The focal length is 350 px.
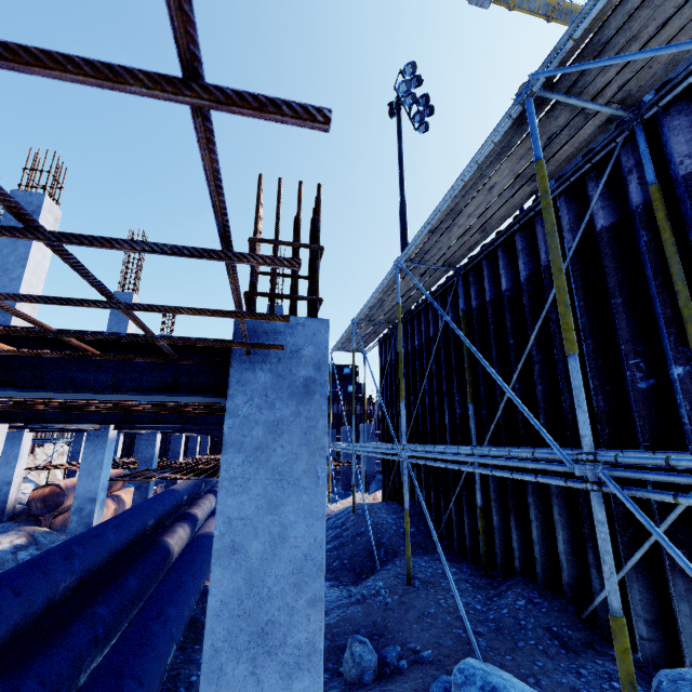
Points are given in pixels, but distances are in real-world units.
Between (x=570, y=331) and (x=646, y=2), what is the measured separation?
3.04 meters

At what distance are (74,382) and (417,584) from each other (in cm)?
625

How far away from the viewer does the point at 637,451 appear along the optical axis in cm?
387

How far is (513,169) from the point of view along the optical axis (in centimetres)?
505

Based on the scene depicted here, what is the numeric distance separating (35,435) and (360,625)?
28716 millimetres

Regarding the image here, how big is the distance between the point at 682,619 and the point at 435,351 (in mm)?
6298

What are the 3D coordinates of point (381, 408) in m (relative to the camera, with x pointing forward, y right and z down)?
(13.10, 1.33, 2.35)

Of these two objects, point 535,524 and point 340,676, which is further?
point 535,524

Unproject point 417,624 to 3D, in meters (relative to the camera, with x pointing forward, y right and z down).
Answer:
(4.84, 1.01, 3.89)

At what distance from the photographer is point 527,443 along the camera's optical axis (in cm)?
571

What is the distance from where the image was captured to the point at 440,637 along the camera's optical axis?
4.46 metres

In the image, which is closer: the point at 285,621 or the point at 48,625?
the point at 285,621

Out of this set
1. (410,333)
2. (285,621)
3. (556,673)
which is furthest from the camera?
(410,333)

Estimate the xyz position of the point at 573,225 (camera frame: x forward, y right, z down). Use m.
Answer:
(5.10, 3.36, -1.78)

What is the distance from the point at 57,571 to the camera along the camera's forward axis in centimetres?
406

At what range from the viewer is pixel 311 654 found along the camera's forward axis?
5.94ft

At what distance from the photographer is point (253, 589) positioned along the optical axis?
1.83 m

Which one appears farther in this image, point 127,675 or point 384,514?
point 384,514

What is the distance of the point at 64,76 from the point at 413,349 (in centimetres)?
1047

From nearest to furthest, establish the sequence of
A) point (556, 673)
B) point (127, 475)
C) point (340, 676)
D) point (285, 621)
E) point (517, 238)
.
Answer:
1. point (285, 621)
2. point (556, 673)
3. point (340, 676)
4. point (517, 238)
5. point (127, 475)

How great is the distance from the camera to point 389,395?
12.3 meters

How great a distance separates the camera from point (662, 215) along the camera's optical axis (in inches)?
148

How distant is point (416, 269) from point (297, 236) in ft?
19.6
